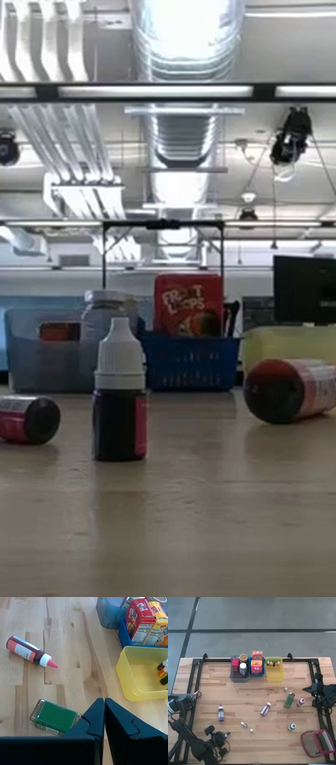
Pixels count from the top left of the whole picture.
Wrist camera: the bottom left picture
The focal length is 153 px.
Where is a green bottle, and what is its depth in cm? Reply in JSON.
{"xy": [55, 717], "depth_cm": 26.2}
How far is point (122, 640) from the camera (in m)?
0.453
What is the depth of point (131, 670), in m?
0.425
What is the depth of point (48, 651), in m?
0.380
